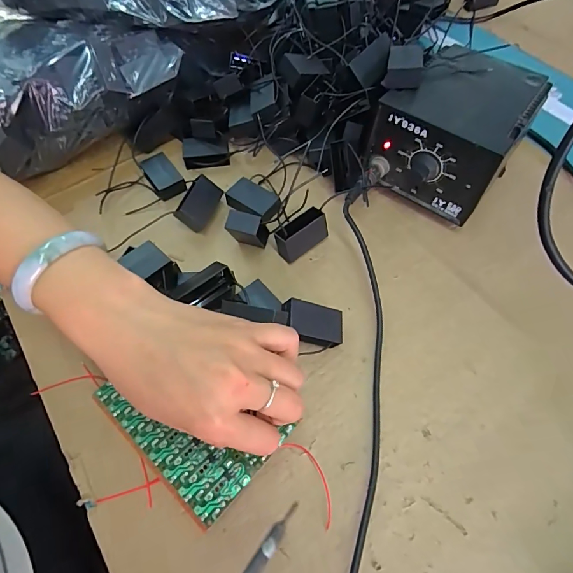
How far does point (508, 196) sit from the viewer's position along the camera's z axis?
1.290ft

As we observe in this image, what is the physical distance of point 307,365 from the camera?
305mm

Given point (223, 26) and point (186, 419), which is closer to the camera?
point (186, 419)

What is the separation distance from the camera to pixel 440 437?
0.904 ft

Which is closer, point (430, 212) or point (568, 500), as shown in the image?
point (568, 500)

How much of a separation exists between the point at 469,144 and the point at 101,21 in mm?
364

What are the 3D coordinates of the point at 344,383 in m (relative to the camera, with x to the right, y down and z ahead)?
(0.046, 0.077, 0.297)

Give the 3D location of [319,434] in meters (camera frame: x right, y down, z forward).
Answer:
(0.024, 0.110, 0.278)

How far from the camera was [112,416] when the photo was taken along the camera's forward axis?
0.899ft

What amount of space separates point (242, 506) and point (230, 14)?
45.1 cm

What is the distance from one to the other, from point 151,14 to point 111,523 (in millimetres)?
442

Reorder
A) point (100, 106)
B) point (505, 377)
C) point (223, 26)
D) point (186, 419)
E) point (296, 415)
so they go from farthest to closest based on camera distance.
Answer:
point (223, 26), point (100, 106), point (505, 377), point (296, 415), point (186, 419)

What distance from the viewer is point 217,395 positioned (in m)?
0.195

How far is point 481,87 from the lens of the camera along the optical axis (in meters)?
0.337

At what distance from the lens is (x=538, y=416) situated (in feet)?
0.931

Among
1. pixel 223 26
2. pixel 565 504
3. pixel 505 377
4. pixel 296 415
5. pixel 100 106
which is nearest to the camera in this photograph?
pixel 296 415

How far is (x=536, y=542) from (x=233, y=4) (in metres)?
0.521

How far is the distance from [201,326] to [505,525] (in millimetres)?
240

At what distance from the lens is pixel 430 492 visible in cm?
25.9

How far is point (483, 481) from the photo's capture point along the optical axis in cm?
26.2

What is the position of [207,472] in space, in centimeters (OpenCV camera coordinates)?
(-5.4, 12.8, 25.8)

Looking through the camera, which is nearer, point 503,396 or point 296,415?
point 296,415

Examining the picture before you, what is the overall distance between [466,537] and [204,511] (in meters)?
0.174
